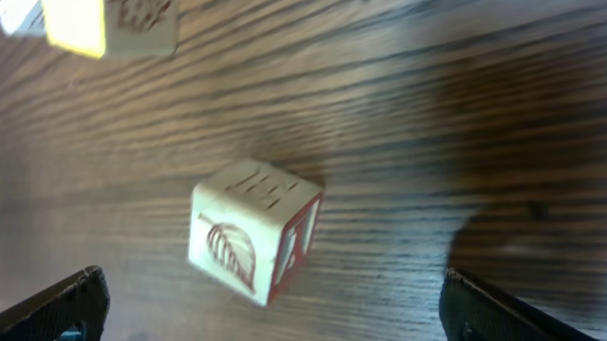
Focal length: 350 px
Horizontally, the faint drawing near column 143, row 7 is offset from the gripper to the left.
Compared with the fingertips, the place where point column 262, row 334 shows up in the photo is lower.
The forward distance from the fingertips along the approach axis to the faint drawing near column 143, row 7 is 2 inches.
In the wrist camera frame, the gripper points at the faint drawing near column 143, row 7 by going up.
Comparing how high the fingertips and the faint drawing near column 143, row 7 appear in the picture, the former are lower.
